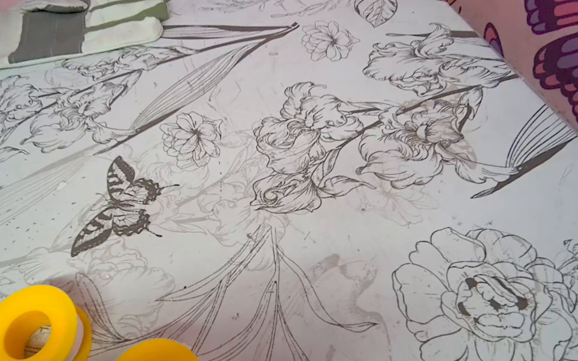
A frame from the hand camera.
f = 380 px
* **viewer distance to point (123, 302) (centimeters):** 23.6
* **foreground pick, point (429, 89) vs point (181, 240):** point (181, 240)
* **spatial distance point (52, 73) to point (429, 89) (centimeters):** 36.9
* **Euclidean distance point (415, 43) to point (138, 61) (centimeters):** 28.0
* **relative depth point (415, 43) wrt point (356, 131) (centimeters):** 7.5
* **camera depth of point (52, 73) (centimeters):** 38.0
